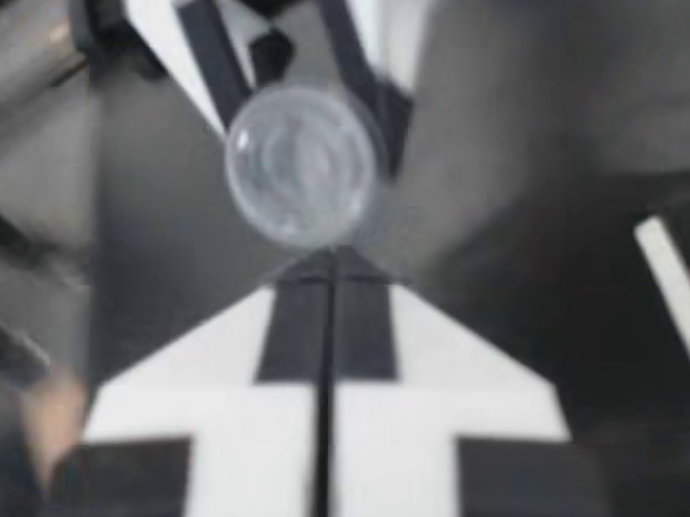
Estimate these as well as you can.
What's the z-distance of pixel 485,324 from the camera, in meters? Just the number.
0.324
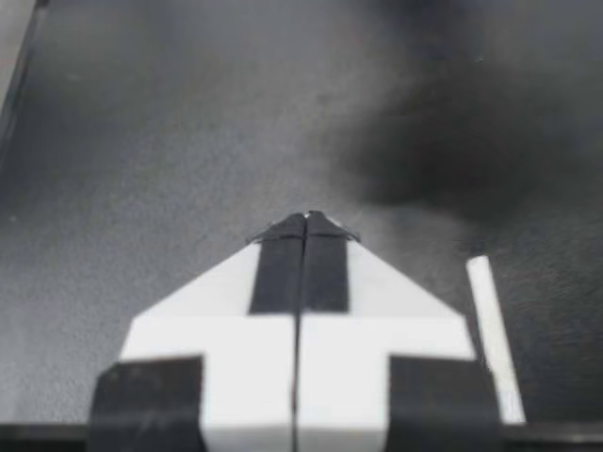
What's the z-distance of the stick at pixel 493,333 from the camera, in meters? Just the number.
0.283
